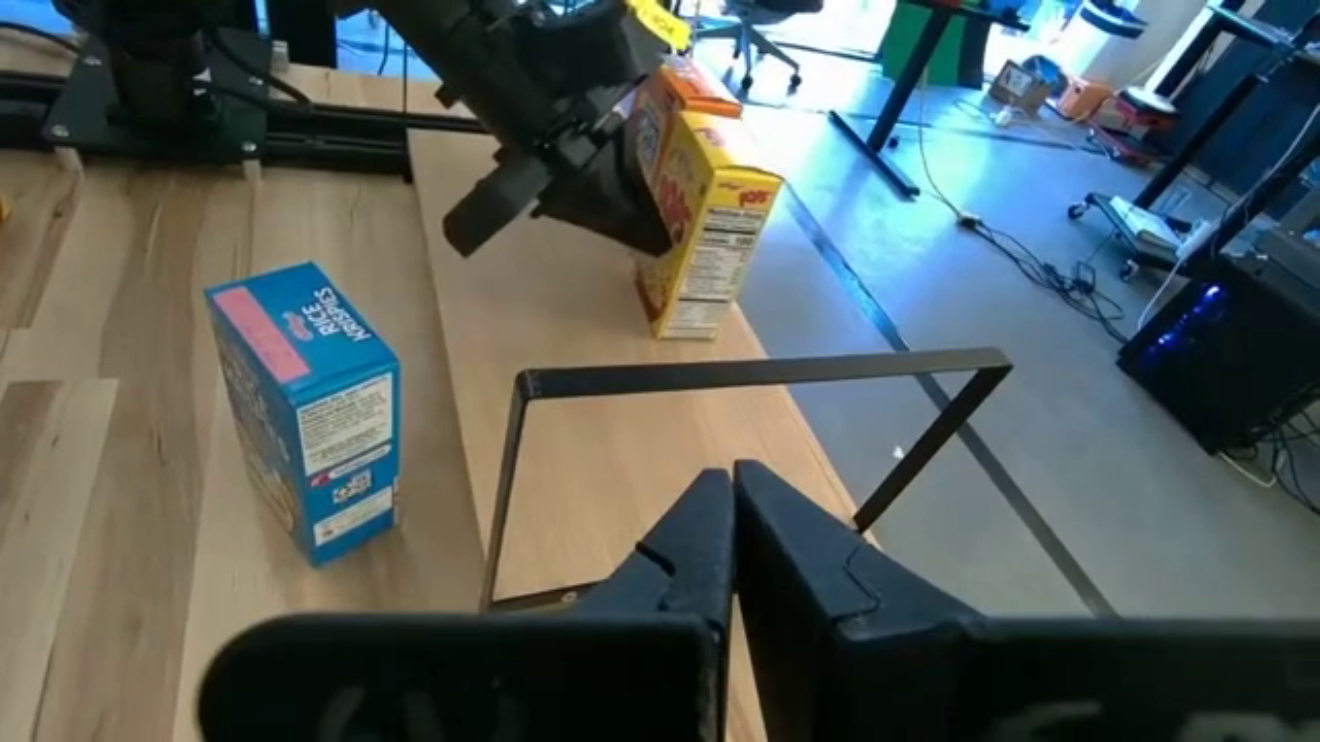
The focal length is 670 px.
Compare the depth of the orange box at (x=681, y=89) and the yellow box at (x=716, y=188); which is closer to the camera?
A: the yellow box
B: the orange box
A: the yellow box
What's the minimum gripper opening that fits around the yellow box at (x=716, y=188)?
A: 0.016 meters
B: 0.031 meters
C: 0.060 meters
C: 0.060 meters
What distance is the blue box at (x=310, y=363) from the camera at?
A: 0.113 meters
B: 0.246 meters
B: 0.246 meters
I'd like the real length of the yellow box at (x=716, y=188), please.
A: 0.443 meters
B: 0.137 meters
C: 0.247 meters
B: 0.137 meters
